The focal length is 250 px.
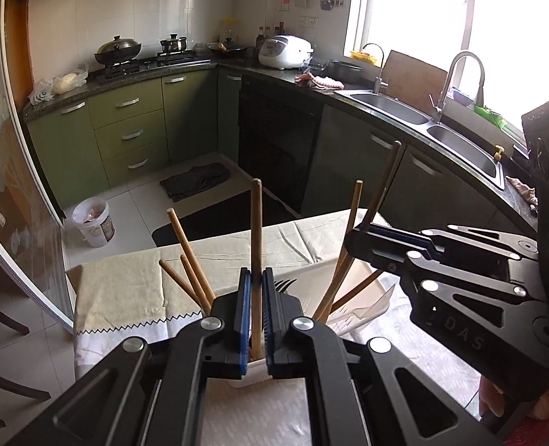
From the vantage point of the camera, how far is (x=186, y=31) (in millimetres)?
1464

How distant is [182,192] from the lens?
1567 millimetres

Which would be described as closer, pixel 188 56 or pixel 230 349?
pixel 230 349

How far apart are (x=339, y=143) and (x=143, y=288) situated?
932 mm

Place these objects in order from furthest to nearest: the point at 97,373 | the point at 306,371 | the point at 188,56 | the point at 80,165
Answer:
the point at 188,56 → the point at 80,165 → the point at 306,371 → the point at 97,373

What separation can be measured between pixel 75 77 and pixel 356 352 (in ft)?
5.894

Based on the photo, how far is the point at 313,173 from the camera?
1198 millimetres

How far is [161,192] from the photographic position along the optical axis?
156.7 centimetres

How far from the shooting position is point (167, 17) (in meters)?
1.286

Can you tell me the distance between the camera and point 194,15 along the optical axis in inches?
55.36

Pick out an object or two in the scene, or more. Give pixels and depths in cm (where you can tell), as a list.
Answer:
- wooden chopstick (256, 225): 12.7 cm
- pale cloth (125, 294): 31.4 cm
- white utensil holder (361, 306)
- sink (389, 103): 107.6 cm
- small bin (92, 221): 105.2 cm

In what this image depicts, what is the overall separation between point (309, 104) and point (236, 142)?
731mm

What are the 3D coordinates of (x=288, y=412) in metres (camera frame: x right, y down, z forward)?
(0.022, 0.229, 0.233)

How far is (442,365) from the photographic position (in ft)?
0.906

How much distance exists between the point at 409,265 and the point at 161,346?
4.50 inches

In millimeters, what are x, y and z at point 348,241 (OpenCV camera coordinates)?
(47, 11, 151)

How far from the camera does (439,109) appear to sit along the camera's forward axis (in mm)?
879
